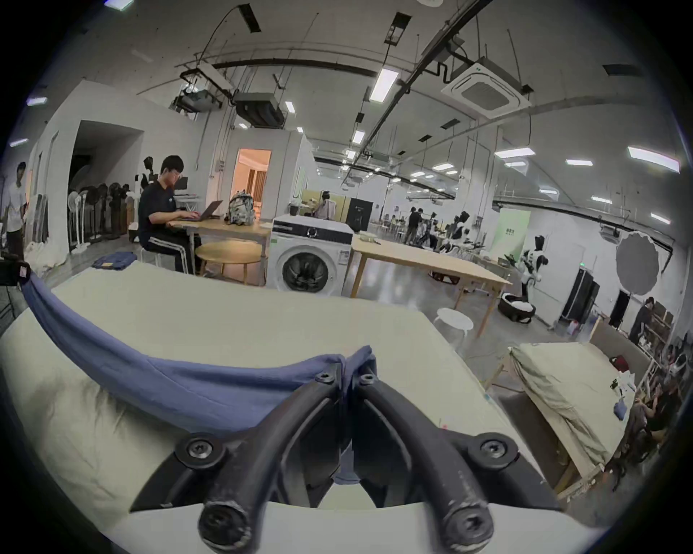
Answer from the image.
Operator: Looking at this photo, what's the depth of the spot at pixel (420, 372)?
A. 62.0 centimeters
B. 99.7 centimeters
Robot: A
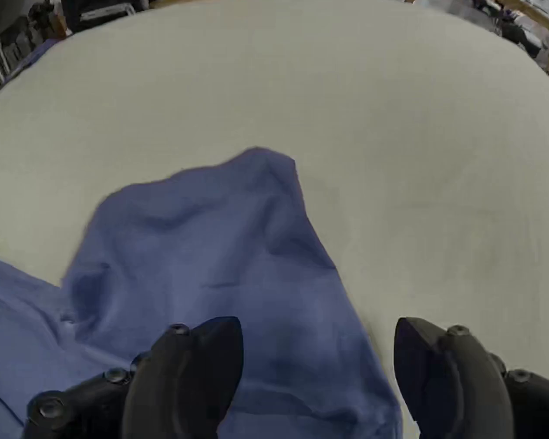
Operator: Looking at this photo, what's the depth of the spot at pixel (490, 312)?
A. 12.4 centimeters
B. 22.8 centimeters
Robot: A
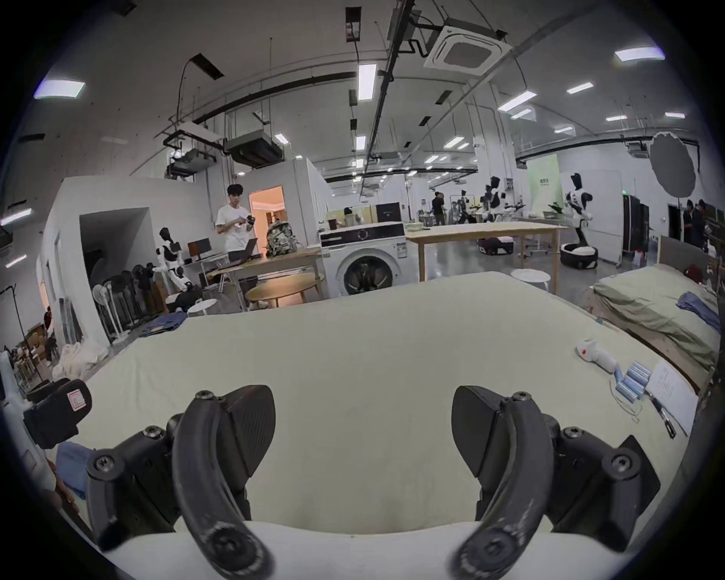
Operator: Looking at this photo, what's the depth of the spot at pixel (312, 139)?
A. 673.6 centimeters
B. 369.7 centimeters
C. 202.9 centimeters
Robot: A
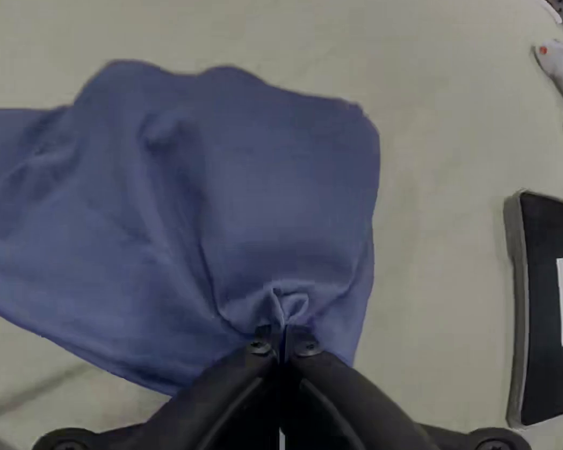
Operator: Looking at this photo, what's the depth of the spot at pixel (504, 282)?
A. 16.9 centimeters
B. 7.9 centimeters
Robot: A
